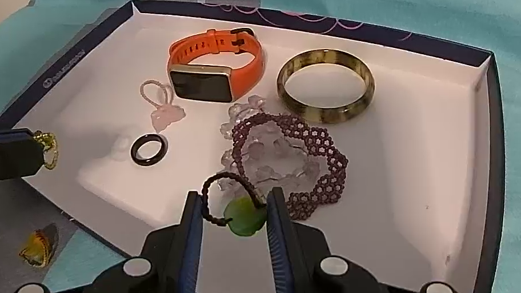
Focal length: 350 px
Query: What's the grasp width for the orange watch near [193, 82]?
A) 0.063 m B) 0.121 m
Result: A)
Query: closer one? the small pink charm near [165, 113] / the green pendant near [247, 219]
A) the green pendant B) the small pink charm
Result: A)
